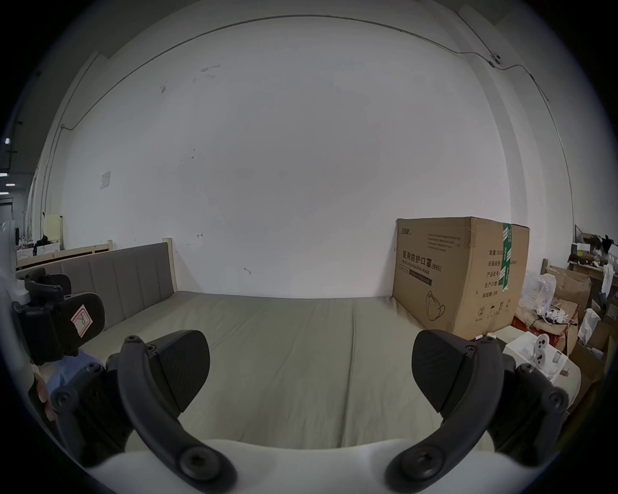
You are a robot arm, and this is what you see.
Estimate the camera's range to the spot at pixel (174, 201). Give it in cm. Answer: 103.3 cm.
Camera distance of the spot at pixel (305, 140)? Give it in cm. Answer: 98.8 cm.
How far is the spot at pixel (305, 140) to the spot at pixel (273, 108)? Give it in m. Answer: 0.339 m.
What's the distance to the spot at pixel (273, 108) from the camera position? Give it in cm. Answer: 95.5 cm.
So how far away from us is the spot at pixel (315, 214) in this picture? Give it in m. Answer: 1.047 m.
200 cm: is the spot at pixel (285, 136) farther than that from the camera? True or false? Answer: False.
